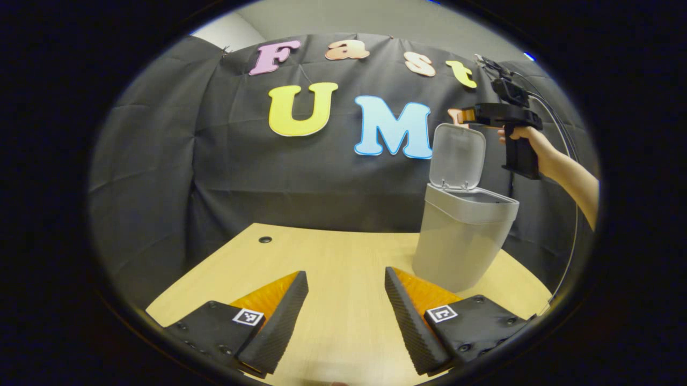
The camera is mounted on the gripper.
Q: distance between the grey desktop bin at <461, 241> and the wooden table at <343, 257>? Reply in plain English.
=> The distance separating the grey desktop bin at <461, 241> and the wooden table at <343, 257> is roughly 397 millimeters.
quick q: the wooden table at <343, 257> under 800 millimeters from the cam? True or false?
=> True
Find the depth of the grey desktop bin at <461, 241>. Reply in plain English.
=> The photo places the grey desktop bin at <461, 241> at a depth of 296 millimeters.
Distance of the spot at <364, 228> relative to the spot at <328, 268>? Reply in plain English.
=> The real-world distance between the spot at <328, 268> and the spot at <364, 228> is approximately 345 millimeters.
how far the spot at <312, 81> from the spot at <254, 173>
Reply in plain English.
=> The spot at <312, 81> and the spot at <254, 173> sit about 589 millimeters from each other.
Estimate the camera's range to the spot at <467, 129>. Reply in plain English.
=> The estimated depth of the spot at <467, 129> from the camera is 371 millimeters.
i need the depth for the spot at <287, 114>
Reply in plain English.
=> The spot at <287, 114> is at a depth of 680 millimeters.
camera to the spot at <254, 173> distance pls
Reply in plain English.
=> From the lens, the spot at <254, 173> is about 736 millimeters away.
